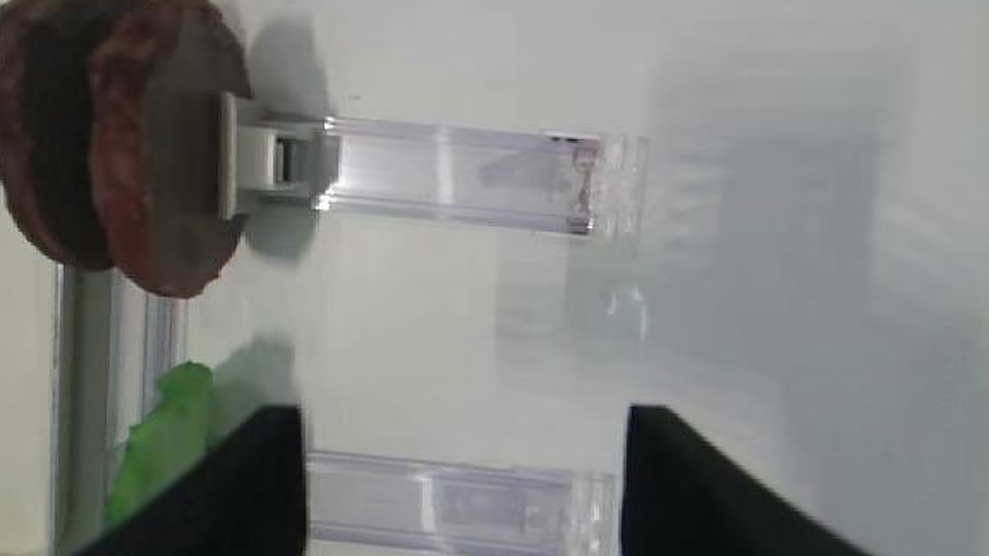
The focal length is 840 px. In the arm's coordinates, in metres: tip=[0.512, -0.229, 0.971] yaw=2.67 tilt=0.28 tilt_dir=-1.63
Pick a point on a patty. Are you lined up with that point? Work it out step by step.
Patty: pixel (57, 21)
Where the gripper would land: (518, 296)
Offset right in the picture ~ -0.118 m
Offset up in the picture ~ 0.082 m
Picture right, in the arm's axes = (cos(yaw), sin(yaw)) = (cos(2.67), sin(2.67)) = (-0.891, 0.454)
Picture up, in the arm's axes = (-sin(yaw), cos(yaw)) = (-0.454, -0.891)
Move = offset right * picture right + offset up * picture up = -0.118 * (-0.891, 0.454) + 0.082 * (-0.454, -0.891) = (0.068, -0.127) m
Target = tip + move = (0.512, -0.229) + (0.068, -0.127) = (0.580, -0.356) m
Length of the move = sqrt(0.068**2 + (-0.127)**2) = 0.144 m
Lined up (within 0.02 m)? 0.144 >= 0.02, so no
